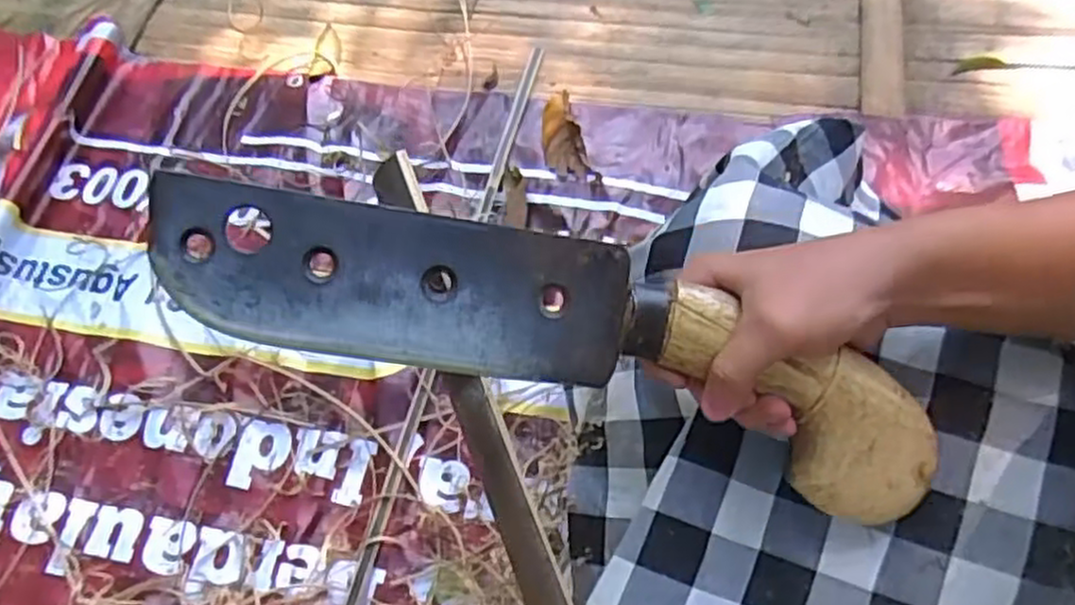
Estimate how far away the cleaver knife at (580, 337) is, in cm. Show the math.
Opposite edges: (151, 209), (936, 441)
Real size parallel to the image plane ≈ 38.8 cm
Size in the image = √((936 − 151)² + (441 − 209)²) = 819 px
Focal length ≈ 750 px
Distance from the camera = focal length × real size / size in the image = 750 × 38.8 / 819 = 35.5 cm
